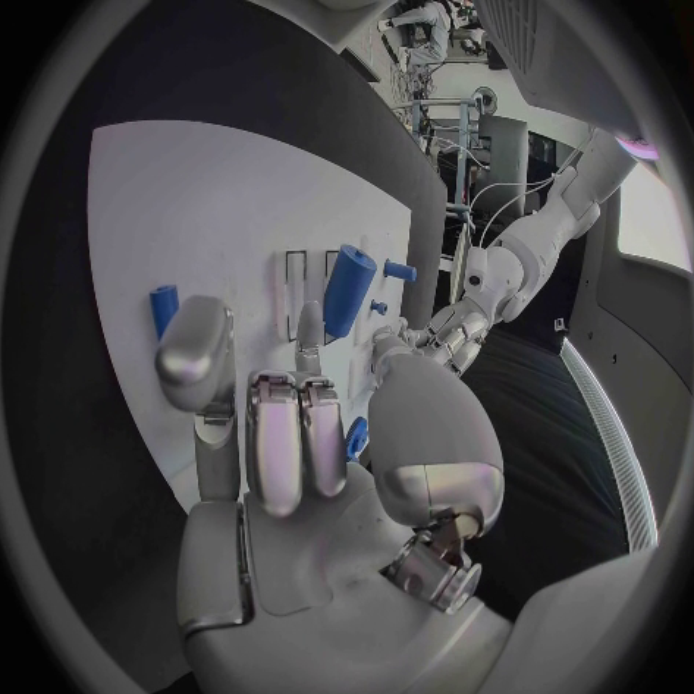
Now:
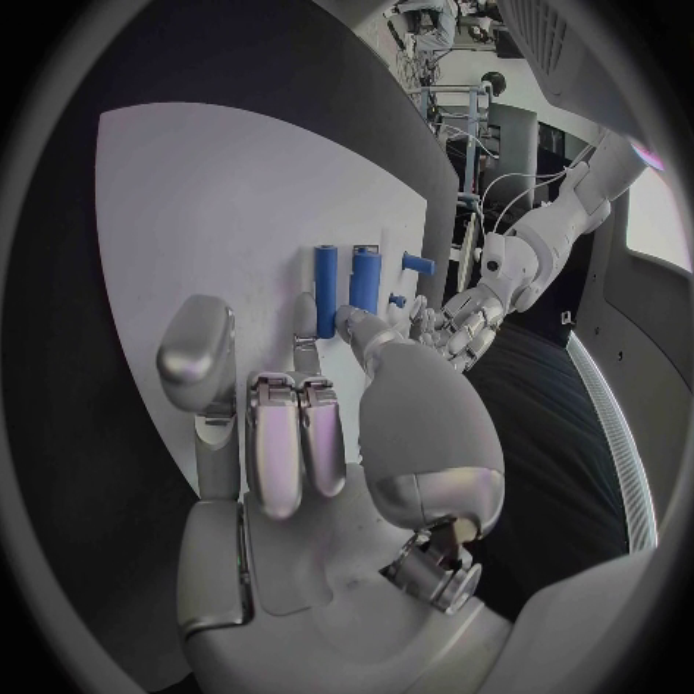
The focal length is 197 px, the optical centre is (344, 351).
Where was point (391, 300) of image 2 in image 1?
[372, 307]
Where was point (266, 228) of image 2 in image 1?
[246, 237]
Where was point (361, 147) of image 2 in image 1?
[341, 160]
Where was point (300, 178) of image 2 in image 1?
[278, 190]
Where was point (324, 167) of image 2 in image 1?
[303, 180]
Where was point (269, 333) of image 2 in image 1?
[248, 335]
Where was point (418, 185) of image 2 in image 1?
[402, 196]
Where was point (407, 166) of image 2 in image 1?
[390, 177]
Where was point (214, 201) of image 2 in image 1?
[198, 212]
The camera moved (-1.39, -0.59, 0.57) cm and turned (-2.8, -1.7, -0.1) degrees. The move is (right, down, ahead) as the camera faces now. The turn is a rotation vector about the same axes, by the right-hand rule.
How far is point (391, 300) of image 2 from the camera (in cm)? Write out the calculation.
Match in image 1: (372, 307)
Lens distortion: too large to triangulate
Depth ≈ 25.0 cm
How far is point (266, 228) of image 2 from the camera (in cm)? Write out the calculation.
Match in image 1: (246, 237)
Lens distortion: too large to triangulate
Depth ≈ 10.4 cm
